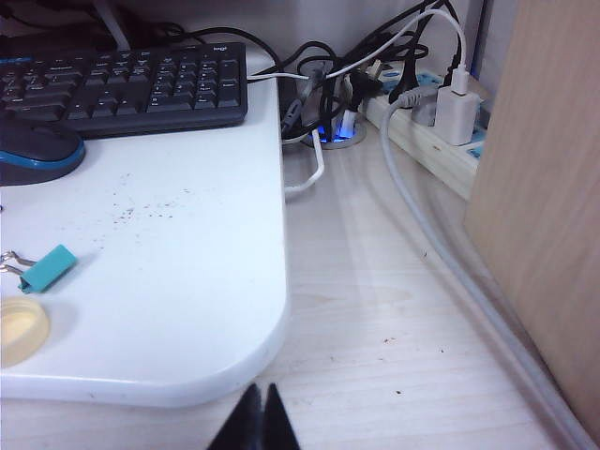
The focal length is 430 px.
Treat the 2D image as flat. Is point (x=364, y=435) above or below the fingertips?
below
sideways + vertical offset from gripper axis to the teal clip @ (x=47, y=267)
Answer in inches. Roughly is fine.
left: 5 in; down: 2 in
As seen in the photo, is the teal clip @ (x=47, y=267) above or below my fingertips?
above
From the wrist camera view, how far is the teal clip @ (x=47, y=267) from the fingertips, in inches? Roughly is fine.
7 in
